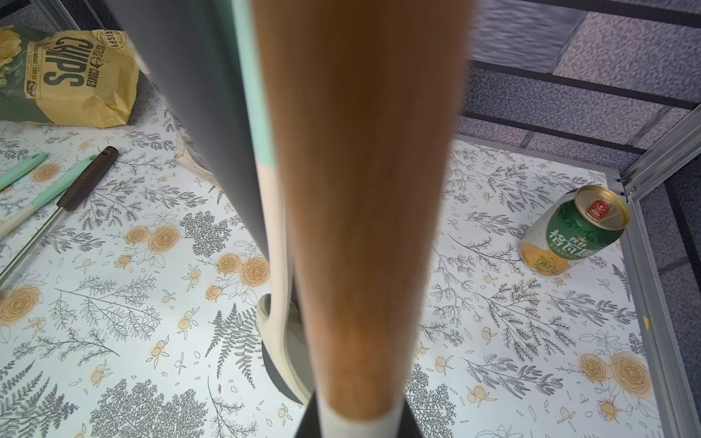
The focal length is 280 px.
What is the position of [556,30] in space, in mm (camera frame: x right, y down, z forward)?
(293, -251, 389)

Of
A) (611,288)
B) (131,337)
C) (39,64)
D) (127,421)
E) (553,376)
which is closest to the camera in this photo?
(127,421)

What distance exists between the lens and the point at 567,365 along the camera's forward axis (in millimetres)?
322

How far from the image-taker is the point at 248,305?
1.167ft

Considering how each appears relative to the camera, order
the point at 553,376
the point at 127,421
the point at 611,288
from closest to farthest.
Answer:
1. the point at 127,421
2. the point at 553,376
3. the point at 611,288

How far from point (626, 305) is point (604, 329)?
5.3cm

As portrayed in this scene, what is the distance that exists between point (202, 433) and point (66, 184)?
43.6 centimetres

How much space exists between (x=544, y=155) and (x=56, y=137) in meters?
0.899

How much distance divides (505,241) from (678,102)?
32.3cm

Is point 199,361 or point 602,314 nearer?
point 199,361

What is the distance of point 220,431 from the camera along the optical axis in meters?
0.289

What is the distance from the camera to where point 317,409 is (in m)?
0.064

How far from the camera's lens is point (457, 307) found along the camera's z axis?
0.356 m

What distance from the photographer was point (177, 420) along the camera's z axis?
29.4cm

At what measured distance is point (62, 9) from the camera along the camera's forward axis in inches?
23.82

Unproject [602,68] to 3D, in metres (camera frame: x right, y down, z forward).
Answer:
(0.373, -0.208, 0.404)

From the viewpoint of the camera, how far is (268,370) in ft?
1.030

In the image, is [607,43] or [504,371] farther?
[607,43]

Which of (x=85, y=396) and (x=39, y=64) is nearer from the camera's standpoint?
(x=85, y=396)

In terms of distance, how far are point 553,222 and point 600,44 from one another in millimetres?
266

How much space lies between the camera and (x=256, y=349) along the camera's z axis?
0.329 metres

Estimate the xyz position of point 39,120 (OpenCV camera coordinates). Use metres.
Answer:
(-0.566, -0.168, 0.508)

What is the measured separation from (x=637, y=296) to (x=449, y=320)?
274mm
